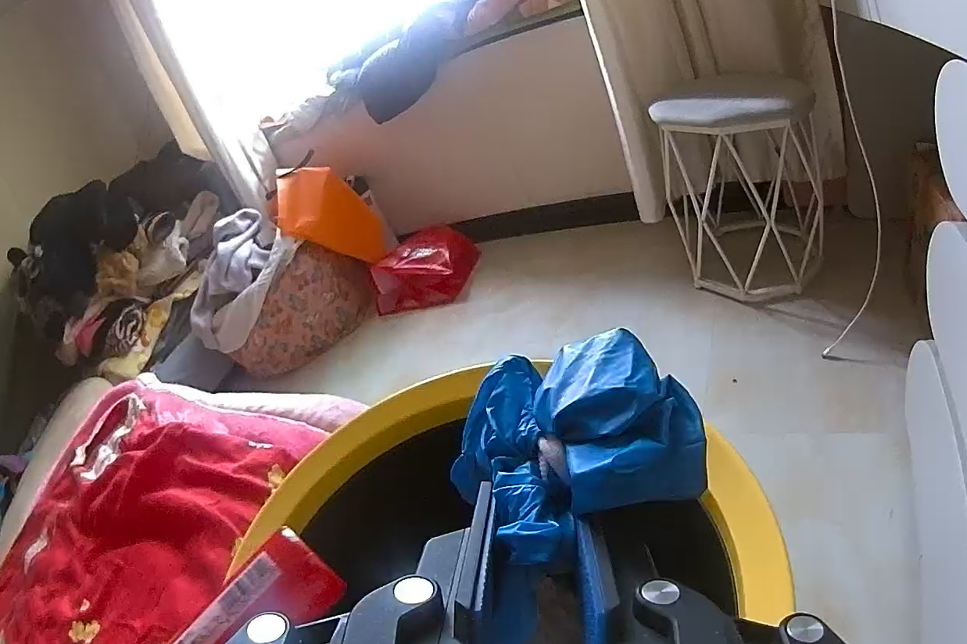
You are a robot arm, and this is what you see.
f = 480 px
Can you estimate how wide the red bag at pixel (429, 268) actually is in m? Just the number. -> 0.36
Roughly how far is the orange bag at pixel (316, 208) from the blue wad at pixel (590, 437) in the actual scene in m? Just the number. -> 1.54
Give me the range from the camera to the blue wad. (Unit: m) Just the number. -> 0.11
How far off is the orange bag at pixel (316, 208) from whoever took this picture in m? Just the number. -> 1.35
